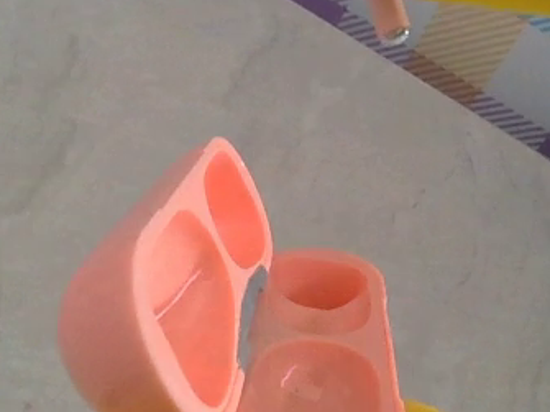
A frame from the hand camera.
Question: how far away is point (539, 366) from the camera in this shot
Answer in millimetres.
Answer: 426 mm from the camera.

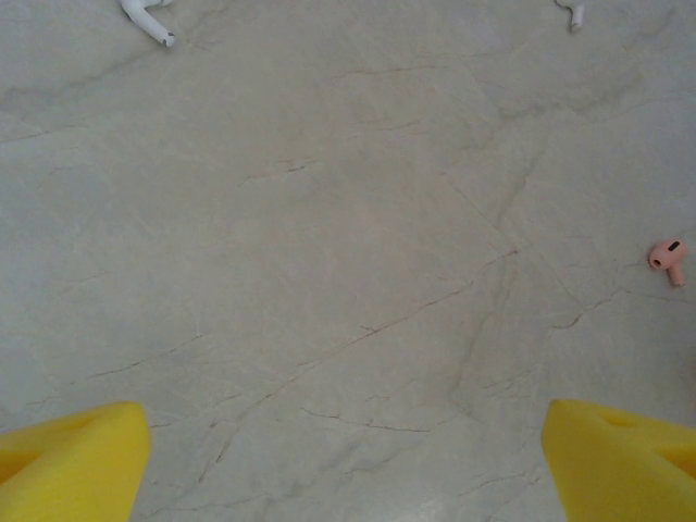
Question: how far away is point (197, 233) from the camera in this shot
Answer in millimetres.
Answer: 169 mm from the camera.

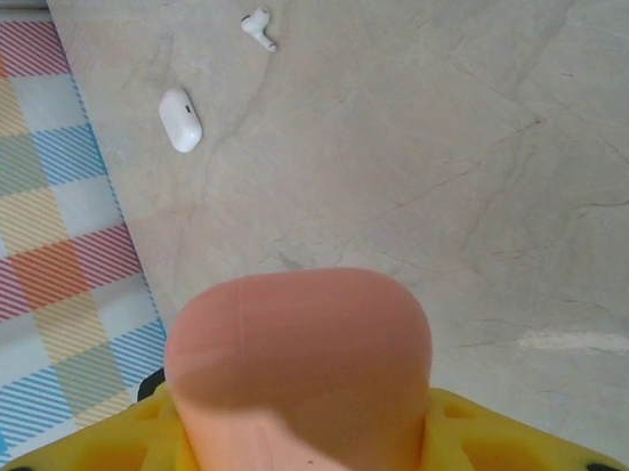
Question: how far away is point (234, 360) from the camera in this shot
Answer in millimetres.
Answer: 63 mm from the camera.

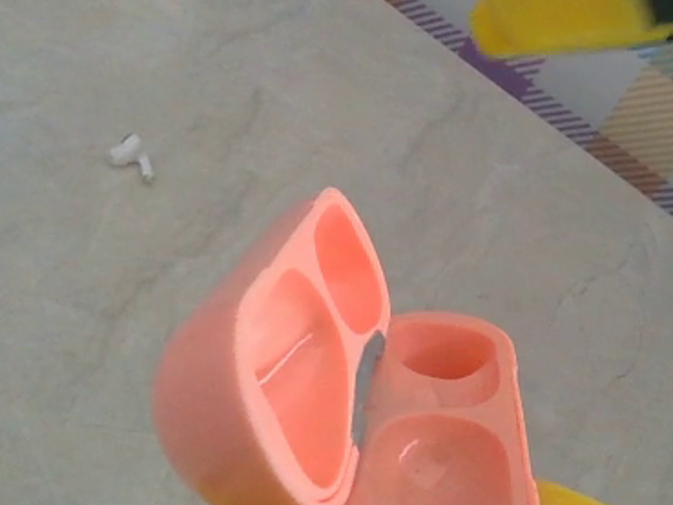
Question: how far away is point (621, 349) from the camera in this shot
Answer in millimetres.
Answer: 496 mm from the camera.

